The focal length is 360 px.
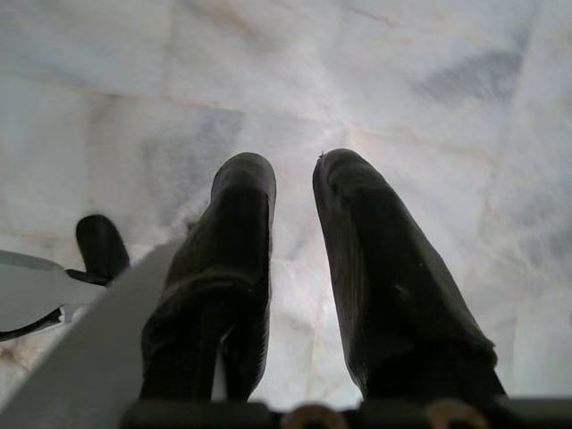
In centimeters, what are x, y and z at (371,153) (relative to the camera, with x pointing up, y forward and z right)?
(9.5, 62.3, 14.9)

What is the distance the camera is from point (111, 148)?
60.5 centimetres

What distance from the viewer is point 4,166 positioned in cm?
60.1

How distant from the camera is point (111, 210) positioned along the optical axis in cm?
61.5

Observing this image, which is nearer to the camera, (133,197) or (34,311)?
(34,311)

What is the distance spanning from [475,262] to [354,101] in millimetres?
373

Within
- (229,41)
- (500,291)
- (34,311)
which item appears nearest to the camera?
(34,311)

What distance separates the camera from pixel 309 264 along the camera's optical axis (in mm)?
639

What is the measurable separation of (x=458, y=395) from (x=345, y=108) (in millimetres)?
590

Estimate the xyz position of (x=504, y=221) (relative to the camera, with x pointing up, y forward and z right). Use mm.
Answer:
(-25, 656, 405)

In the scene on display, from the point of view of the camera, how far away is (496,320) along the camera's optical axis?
2.221 ft

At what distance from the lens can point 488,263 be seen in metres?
0.663

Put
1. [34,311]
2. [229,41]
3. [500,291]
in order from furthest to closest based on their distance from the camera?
[500,291] → [229,41] → [34,311]

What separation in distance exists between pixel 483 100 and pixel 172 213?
582 millimetres

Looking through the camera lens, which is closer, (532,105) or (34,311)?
(34,311)

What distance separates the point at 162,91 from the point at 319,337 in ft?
1.681

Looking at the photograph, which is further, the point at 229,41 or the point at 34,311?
the point at 229,41

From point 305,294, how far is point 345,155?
581mm

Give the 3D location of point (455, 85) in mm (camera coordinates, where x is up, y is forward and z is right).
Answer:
(215, 625, 298)

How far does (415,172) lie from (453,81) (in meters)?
0.170

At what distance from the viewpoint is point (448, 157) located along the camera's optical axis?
63.6cm

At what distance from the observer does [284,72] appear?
0.605 meters

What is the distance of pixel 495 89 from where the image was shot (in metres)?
0.630
